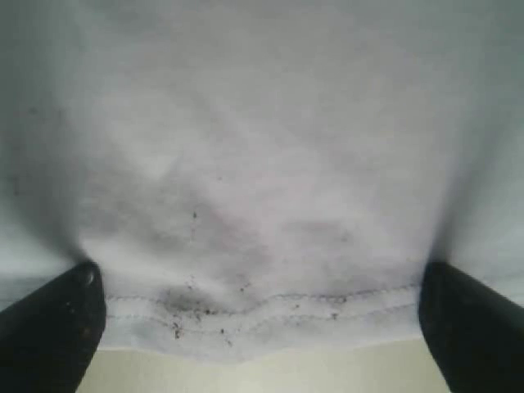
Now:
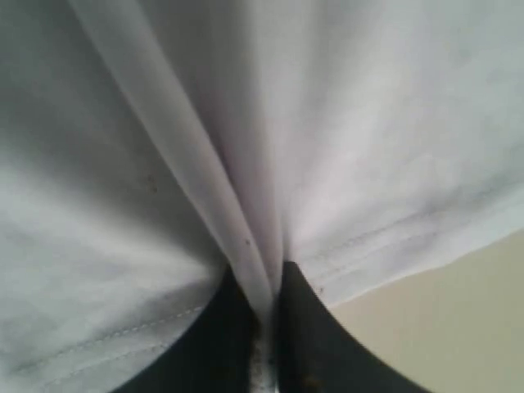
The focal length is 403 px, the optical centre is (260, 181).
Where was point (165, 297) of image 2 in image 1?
[380, 266]
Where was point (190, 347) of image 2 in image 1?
on the gripper
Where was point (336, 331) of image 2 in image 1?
on the gripper
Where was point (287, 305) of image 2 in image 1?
on the gripper
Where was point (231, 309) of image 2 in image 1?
on the gripper
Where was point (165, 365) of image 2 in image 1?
on the gripper
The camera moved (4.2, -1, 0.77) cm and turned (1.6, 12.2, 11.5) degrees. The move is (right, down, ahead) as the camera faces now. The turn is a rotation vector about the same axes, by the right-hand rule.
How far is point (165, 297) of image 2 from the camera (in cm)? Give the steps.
Match in image 1: (380, 266)
Lens distortion: small
Without the rotation = (380, 266) rotated by (-1.6, -12.2, -11.5) degrees = (307, 258)
Parallax in x = 307 − 165 = 142 px
Pixels from centre = 307 − 260 = 47 px
Depth = (focal length × move right − pixels from centre × move ahead) / parallax = (403 × 4.2 − 47 × 0.77) / 142 = (1692.6 − 36.19) / 142 = 1656.41 / 142 = 11.7 cm
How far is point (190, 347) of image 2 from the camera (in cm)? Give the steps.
Match in image 1: it moves with the camera, so can't triangulate
Depth by eye ≈ 7.4 cm
